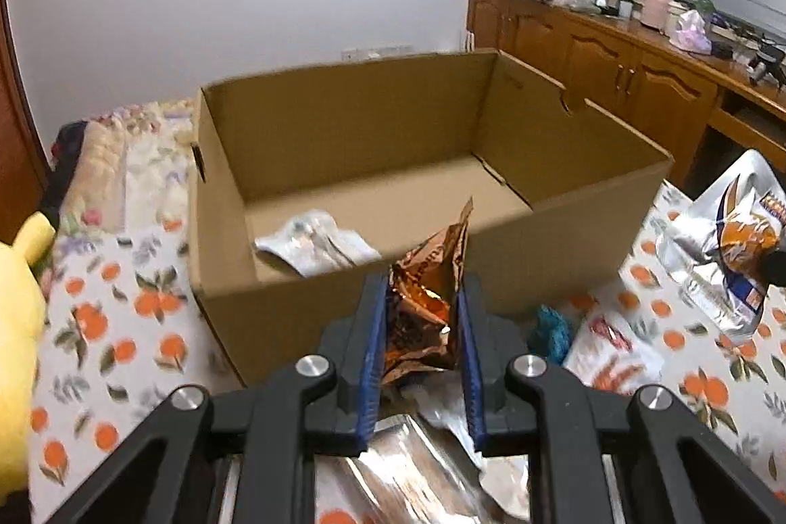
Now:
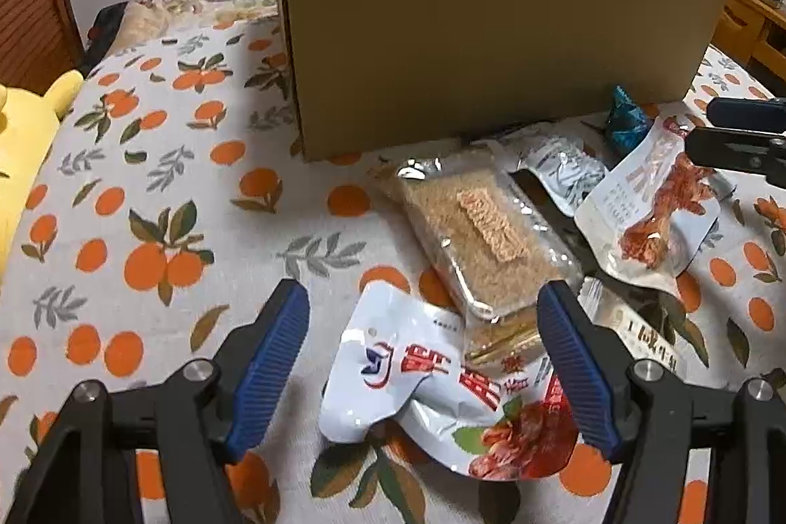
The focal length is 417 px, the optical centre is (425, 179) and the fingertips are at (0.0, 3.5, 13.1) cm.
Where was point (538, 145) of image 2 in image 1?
[458, 395]
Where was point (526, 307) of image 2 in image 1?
out of view
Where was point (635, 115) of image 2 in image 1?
[558, 334]
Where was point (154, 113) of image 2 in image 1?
[124, 343]
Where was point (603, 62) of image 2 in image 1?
[530, 274]
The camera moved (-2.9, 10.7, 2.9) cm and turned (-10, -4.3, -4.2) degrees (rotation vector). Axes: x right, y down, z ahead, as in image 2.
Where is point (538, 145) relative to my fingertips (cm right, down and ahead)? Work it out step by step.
Match in image 1: (458, 395)
Lens distortion: too large to triangulate
Depth by eye: about 20.8 cm
Right of the camera: about 5.9 cm
Down from the camera: about -1.8 cm
From the fingertips = (right, down, depth) - fingertips = (5.9, -1.8, 20.8) - (0.0, 3.5, 13.1) = (5.9, -5.3, 7.7) cm
Between the fingers? no
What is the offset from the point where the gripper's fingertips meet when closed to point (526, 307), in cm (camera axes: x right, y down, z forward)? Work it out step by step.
Match in image 1: out of view, so can't triangulate
Depth by eye: about 14.0 cm
Right of the camera: about 3.6 cm
Down from the camera: about 4.6 cm
From the fingertips = (right, down, depth) - fingertips = (3.6, 4.6, 14.0) - (0.0, 3.5, 13.1) = (3.6, 1.1, 0.9) cm
Between the fingers? maybe
